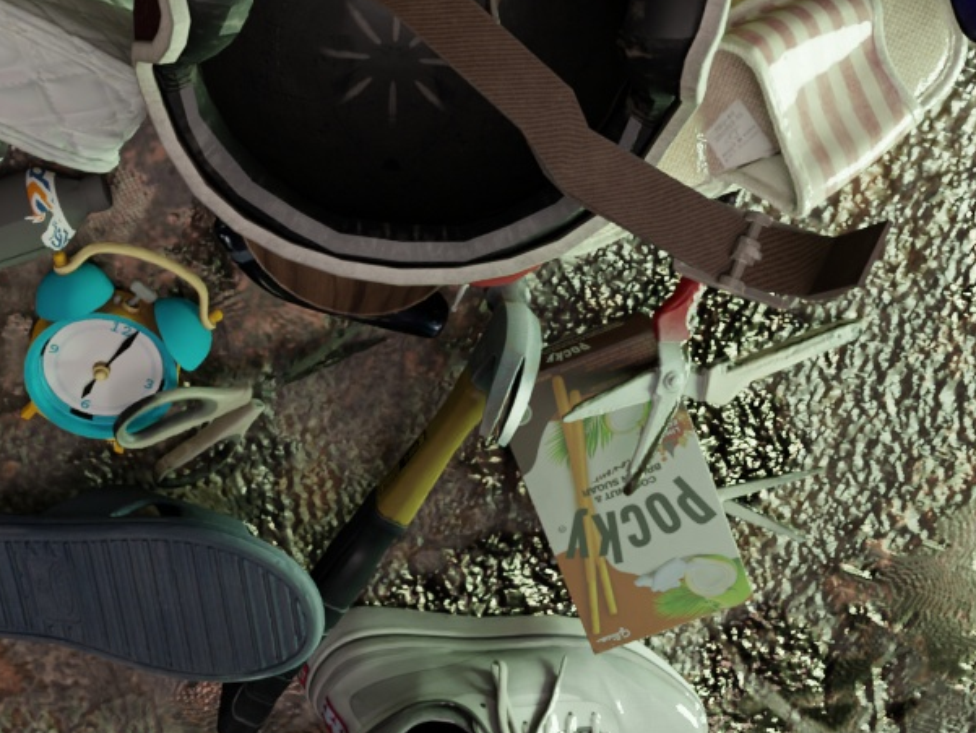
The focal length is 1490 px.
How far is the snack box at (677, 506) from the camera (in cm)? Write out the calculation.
Edge pixels: (564, 345), (675, 626)
Real size across the view ≈ 17.7 cm
Apparent size = √((675 - 564)² + (626 - 345)²) = 302 px
Distance = focal length · real size / apparent size = 1490 · 17.7 / 302 = 87.3 cm
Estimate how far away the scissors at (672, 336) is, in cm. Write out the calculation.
Edge pixels: (577, 427), (864, 229)
Real size across the view ≈ 19.5 cm
Apparent size = √((864 - 577)² + (427 - 229)²) = 349 px
Distance = focal length · real size / apparent size = 1490 · 19.5 / 349 = 83.3 cm
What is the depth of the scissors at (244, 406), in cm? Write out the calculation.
Edge pixels: (127, 451), (370, 330)
Real size across the view ≈ 15.2 cm
Apparent size = √((370 - 127)² + (451 - 330)²) = 271 px
Distance = focal length · real size / apparent size = 1490 · 15.2 / 271 = 83.6 cm
